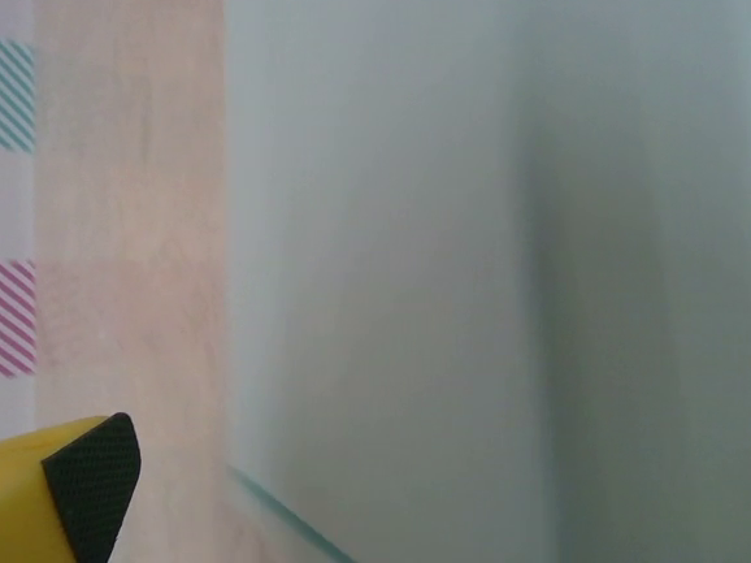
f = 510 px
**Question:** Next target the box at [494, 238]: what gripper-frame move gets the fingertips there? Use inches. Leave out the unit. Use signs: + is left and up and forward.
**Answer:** -1.1, 0.8, 1.9

